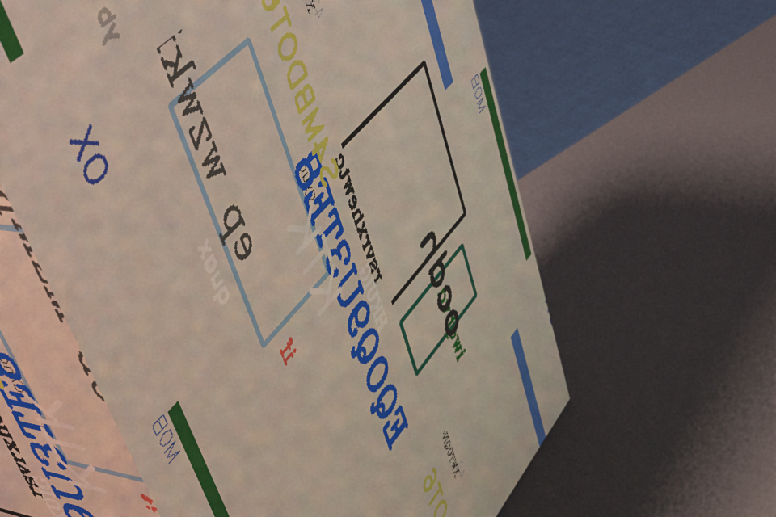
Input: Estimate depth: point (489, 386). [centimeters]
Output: around 39.5 cm
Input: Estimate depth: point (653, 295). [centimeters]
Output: around 47.8 cm
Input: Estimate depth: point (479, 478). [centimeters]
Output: around 39.5 cm
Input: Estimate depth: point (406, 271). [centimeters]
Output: around 35.1 cm
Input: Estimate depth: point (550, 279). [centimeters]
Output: around 50.2 cm
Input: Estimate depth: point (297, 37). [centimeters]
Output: around 30.4 cm
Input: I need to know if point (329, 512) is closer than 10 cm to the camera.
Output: no
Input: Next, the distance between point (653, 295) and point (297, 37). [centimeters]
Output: around 21.7 cm
